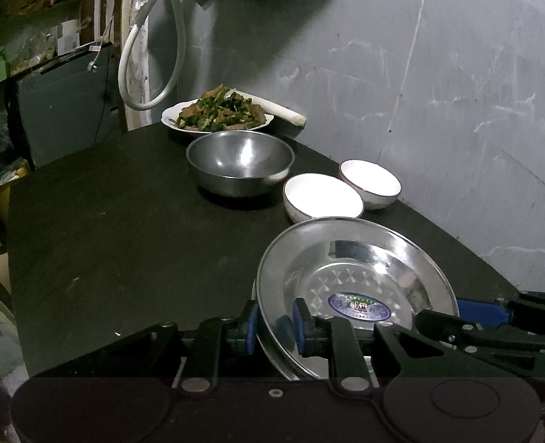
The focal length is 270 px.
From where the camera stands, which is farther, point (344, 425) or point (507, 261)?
point (507, 261)

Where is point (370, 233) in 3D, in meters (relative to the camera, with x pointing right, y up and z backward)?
(0.084, -0.009, -0.222)

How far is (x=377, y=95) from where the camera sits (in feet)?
1.098

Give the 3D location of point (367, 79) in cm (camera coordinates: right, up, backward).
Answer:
(13.4, 20.5, -33.4)

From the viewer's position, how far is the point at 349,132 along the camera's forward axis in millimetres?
395

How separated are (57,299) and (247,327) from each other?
0.693 feet

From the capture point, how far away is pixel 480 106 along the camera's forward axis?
0.238 meters

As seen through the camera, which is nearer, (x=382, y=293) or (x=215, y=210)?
(x=382, y=293)

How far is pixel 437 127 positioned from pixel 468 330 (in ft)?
0.923

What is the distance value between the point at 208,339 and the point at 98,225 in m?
0.255

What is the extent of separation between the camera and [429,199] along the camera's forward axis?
340 millimetres

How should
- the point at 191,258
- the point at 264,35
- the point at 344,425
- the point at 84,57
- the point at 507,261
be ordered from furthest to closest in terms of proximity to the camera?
the point at 84,57
the point at 264,35
the point at 507,261
the point at 191,258
the point at 344,425

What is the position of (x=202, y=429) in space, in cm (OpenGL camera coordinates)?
(-1.4, -4.1, -4.1)

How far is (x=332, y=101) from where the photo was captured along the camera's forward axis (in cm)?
39.2

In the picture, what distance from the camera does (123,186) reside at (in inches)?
12.56

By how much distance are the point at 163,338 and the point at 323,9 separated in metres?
0.455

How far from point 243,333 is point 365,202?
266 millimetres

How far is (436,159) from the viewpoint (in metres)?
0.312

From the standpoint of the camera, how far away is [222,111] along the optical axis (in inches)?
16.22

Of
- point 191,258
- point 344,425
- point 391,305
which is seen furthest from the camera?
point 191,258

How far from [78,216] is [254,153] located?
24.1cm

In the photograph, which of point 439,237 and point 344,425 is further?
point 439,237

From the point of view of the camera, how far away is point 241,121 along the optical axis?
0.424 m
